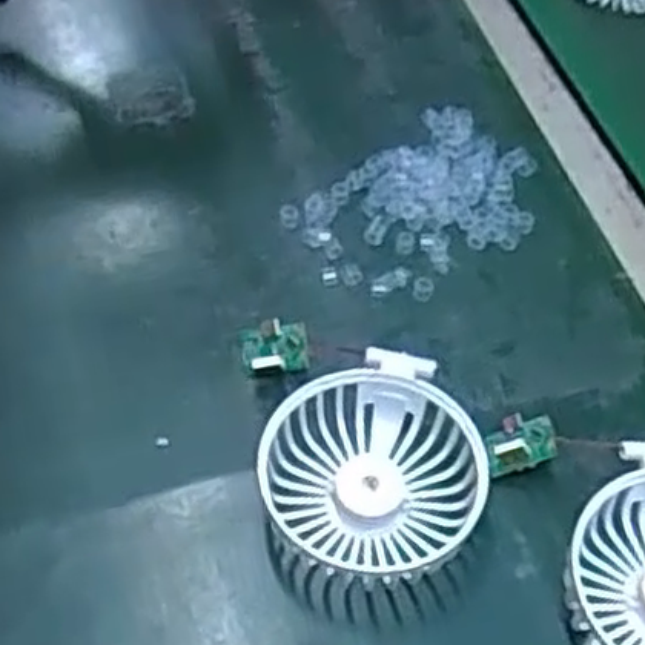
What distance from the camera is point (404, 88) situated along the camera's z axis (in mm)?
603

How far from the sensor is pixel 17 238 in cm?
54.1

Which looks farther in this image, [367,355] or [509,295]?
[509,295]

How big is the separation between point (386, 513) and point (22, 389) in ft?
0.57

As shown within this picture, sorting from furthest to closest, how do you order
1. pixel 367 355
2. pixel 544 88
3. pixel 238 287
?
1. pixel 544 88
2. pixel 238 287
3. pixel 367 355

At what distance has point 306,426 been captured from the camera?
0.46m

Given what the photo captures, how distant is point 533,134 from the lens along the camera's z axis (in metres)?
0.58

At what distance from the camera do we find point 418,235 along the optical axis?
1.758ft

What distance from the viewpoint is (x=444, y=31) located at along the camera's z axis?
0.64 meters

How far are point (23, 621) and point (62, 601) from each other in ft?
0.05

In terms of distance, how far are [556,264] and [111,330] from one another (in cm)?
21.8

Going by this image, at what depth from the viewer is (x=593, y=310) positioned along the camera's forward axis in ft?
1.68

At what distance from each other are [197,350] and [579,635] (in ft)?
0.68

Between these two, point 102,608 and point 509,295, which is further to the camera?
point 509,295

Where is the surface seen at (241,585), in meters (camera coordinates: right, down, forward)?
(-0.032, 0.104, 0.426)

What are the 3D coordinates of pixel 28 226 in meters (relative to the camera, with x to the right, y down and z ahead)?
(-0.149, -0.049, 0.549)

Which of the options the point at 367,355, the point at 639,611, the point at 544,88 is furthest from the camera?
the point at 544,88

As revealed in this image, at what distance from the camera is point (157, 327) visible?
50.6 centimetres

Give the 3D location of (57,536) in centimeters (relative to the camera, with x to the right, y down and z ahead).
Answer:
(-10.7, 8.7, 43.6)

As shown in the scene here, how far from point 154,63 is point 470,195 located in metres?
0.20

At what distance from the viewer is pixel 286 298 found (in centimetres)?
51.5

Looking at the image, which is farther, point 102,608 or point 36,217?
point 36,217

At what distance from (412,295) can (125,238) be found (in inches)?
5.75
